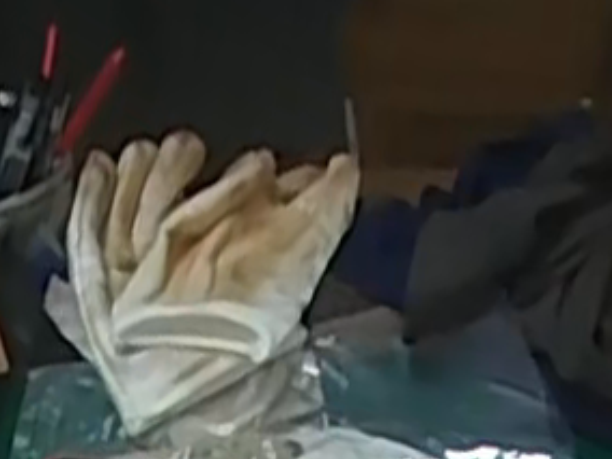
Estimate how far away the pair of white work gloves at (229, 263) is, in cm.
64.6
